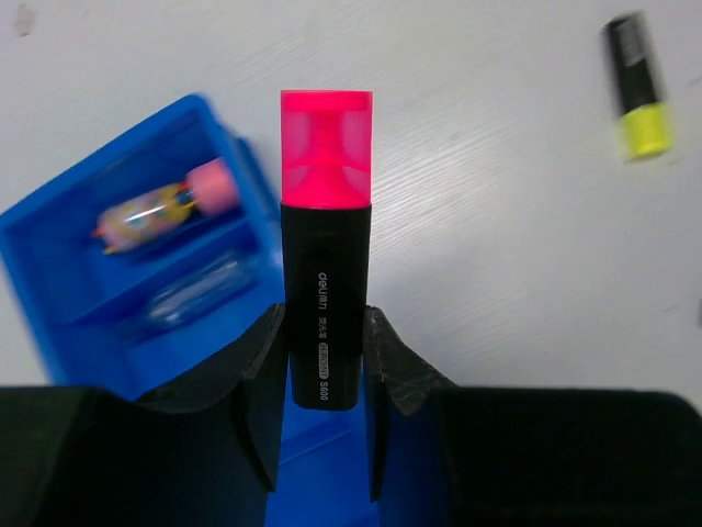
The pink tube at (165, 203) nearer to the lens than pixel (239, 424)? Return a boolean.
False
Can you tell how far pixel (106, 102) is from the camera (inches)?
15.8 in, roughly.
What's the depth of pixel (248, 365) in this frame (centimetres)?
Around 9.1 cm.
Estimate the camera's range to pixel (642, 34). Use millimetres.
Around 313 mm.
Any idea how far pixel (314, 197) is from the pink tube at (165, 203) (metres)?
My estimate is 0.256 m.
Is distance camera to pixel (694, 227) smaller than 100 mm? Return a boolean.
False
